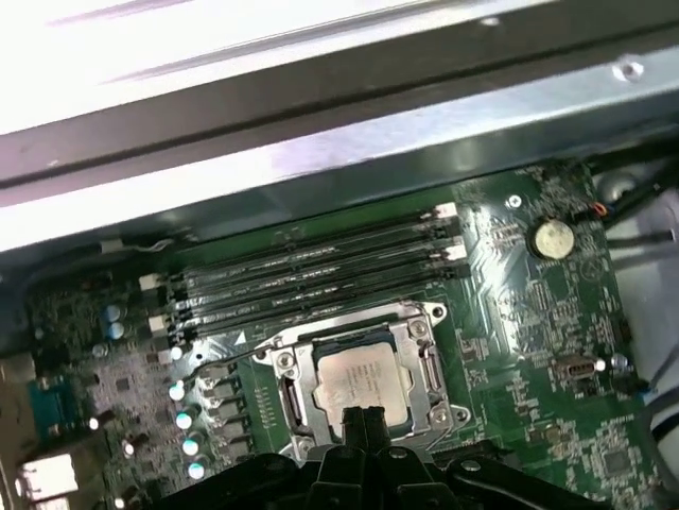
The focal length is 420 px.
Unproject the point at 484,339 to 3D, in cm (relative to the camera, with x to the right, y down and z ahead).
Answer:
(7.7, 4.1, 22.0)

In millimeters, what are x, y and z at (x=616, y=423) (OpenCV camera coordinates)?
(148, 86, 221)

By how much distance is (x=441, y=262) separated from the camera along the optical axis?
0.703 ft

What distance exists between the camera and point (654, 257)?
0.235 m

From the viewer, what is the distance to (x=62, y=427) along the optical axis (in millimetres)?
215

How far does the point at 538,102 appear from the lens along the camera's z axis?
6.9 cm

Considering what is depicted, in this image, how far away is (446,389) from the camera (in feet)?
0.708

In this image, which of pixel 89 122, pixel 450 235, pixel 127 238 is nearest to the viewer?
pixel 89 122

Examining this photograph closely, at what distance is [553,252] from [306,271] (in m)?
0.127

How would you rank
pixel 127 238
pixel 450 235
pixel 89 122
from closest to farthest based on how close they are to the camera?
pixel 89 122, pixel 127 238, pixel 450 235

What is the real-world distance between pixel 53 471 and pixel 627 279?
0.309 meters

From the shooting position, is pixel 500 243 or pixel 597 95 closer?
pixel 597 95

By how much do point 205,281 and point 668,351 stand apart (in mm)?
259

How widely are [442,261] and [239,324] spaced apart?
0.110 meters

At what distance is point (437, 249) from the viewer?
0.214 meters

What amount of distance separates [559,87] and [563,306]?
0.181 m

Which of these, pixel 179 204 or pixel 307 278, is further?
pixel 307 278

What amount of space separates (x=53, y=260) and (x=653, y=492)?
1.016 feet

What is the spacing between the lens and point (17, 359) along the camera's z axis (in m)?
0.194

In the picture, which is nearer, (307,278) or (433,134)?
(433,134)

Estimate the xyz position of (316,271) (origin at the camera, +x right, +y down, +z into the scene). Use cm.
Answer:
(-1.1, 0.5, 21.8)

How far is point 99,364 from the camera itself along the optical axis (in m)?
0.220

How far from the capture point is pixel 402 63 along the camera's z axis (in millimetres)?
67
